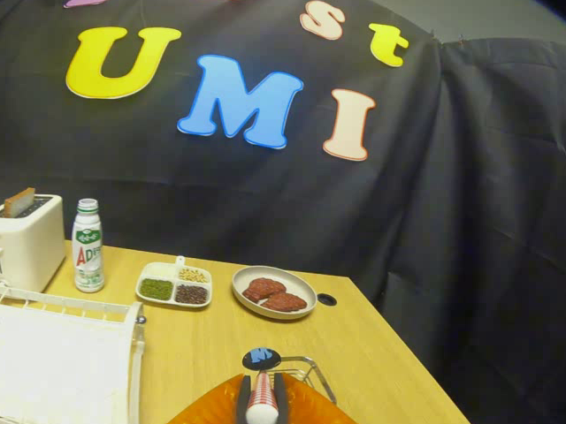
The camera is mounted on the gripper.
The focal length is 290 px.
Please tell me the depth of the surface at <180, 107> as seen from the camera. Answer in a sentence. The estimated depth of the surface at <180, 107> from the camera is 30.6 inches.
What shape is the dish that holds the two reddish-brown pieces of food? The dish is round.
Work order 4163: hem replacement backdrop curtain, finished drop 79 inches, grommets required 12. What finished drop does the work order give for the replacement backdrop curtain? The work order gives a finished drop of 79 inches.
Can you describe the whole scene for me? A light wooden table holds several kitchen and food items, with a dark cloth hanging behind it. Large colourful cut-out letters are fixed to the cloth. Orange gripper fingers reach in from the bottom of the picture.
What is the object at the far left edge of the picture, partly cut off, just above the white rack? It is a white toaster with a slice of bread sticking out of the top.
